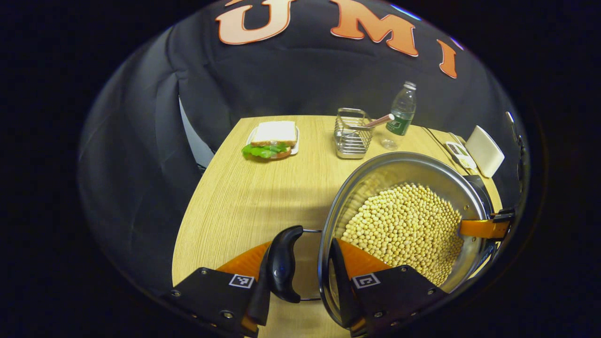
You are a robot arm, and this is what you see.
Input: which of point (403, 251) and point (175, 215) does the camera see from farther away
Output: My answer is point (175, 215).
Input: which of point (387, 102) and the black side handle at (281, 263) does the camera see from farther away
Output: My answer is point (387, 102).
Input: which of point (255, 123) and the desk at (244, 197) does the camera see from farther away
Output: My answer is point (255, 123).
